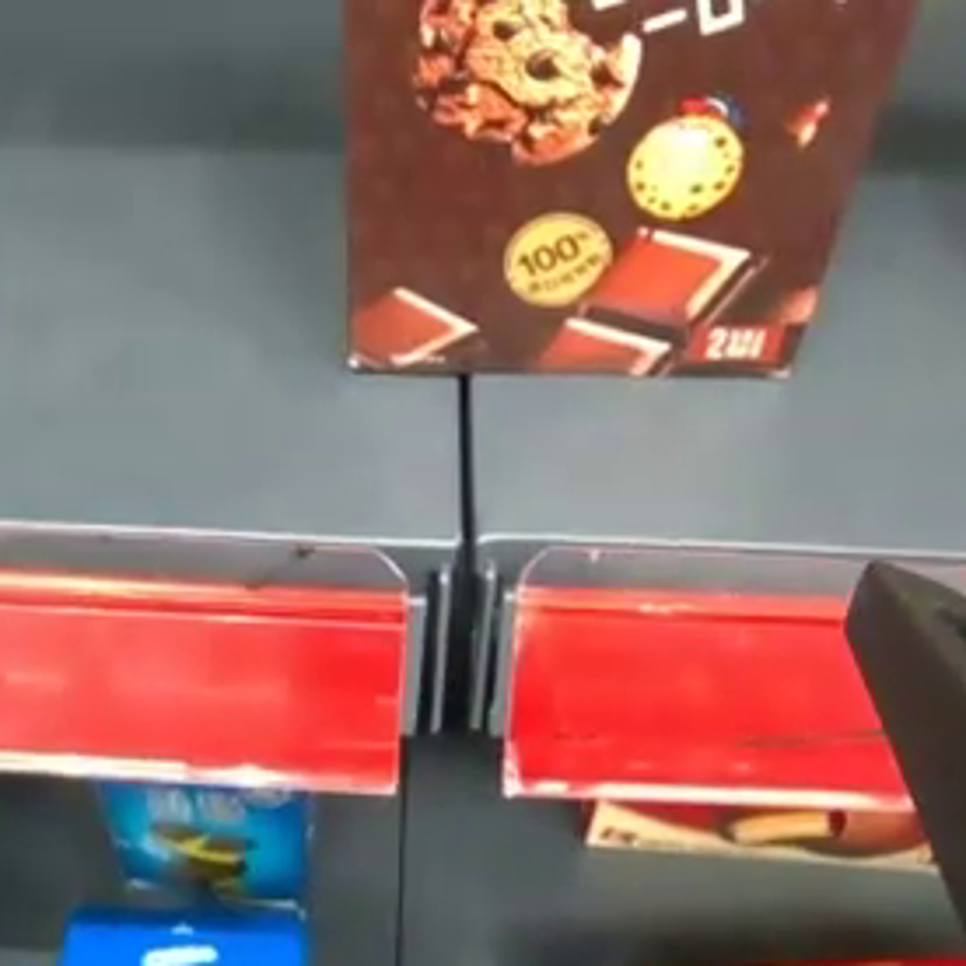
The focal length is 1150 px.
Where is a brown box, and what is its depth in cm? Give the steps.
Pixel: (610, 145)
Endpoints: (351, 187), (848, 187)
Apparent size = 848 - 351 = 497 px
True size ≈ 9.1 cm
Distance from the camera = focal length · true size / apparent size = 1150 · 9.1 / 497 = 21.1 cm
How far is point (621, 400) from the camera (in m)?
0.237
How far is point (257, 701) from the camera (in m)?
0.222
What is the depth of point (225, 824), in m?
0.548
